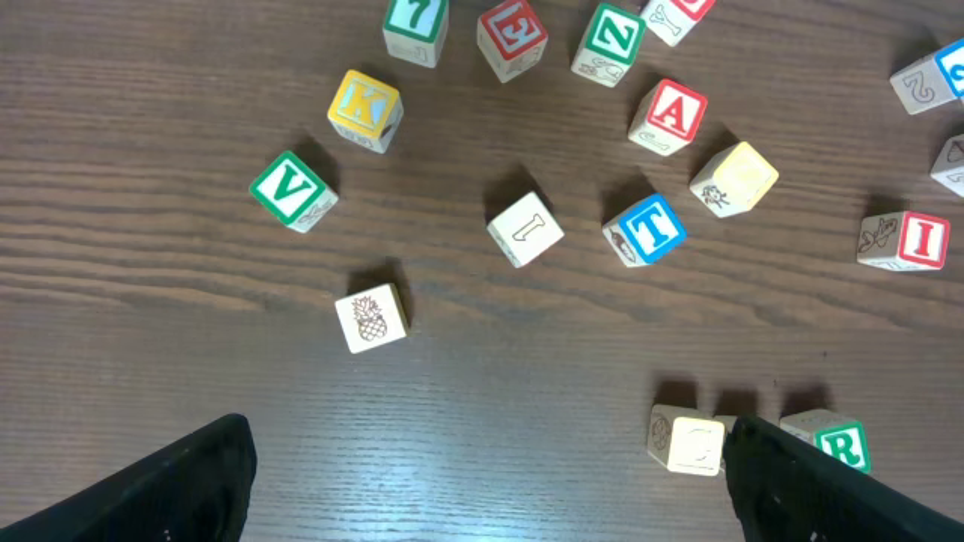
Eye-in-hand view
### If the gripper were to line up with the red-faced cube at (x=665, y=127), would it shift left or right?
right

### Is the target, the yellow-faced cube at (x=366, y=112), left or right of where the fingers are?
left

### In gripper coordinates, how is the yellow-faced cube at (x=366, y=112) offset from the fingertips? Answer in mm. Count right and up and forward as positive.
[-64, 34, 203]

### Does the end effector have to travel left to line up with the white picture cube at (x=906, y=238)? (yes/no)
No.

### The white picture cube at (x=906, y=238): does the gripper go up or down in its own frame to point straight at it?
down

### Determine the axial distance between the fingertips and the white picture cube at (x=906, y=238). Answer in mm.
195

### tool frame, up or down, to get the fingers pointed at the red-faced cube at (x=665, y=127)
up

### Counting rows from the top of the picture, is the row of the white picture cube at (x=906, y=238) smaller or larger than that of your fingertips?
Smaller.

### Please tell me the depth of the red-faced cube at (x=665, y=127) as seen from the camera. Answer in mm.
277

